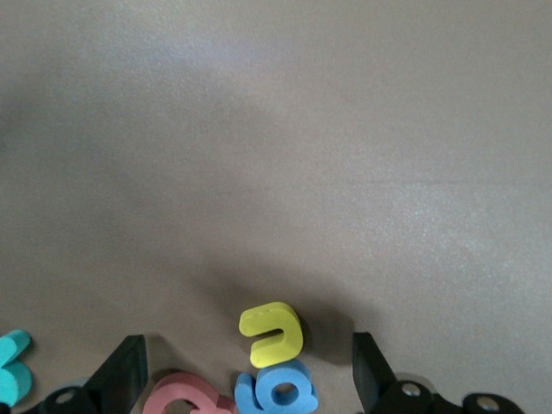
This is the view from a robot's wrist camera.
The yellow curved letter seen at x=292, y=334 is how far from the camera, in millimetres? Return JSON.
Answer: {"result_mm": 145}
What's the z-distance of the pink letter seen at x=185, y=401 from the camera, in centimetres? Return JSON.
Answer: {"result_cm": 15.3}
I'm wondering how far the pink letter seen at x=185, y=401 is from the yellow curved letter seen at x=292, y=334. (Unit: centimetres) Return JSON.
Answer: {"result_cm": 5.8}
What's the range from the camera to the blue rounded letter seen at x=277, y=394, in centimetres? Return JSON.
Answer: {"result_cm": 15.1}
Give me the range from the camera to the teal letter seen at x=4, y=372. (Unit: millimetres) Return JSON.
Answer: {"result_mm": 147}
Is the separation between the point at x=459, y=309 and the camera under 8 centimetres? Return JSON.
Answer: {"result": false}
